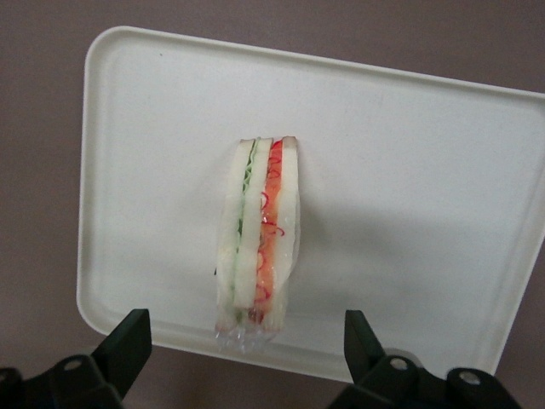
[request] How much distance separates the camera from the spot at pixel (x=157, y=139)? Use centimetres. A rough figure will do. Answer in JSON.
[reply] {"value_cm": 27}
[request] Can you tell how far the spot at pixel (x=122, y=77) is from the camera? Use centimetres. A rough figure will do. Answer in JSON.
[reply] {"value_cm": 27}
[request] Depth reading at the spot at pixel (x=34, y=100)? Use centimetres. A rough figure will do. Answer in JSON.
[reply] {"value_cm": 28}
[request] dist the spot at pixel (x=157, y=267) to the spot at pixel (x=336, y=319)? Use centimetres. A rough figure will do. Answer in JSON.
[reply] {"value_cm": 17}
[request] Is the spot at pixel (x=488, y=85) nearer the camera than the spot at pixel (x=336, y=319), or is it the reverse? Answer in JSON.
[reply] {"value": "spot at pixel (x=488, y=85)"}
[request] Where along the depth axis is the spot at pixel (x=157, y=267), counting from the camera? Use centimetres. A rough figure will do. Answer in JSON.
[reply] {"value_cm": 30}
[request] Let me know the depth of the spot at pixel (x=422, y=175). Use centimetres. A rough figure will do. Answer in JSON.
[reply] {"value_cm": 26}
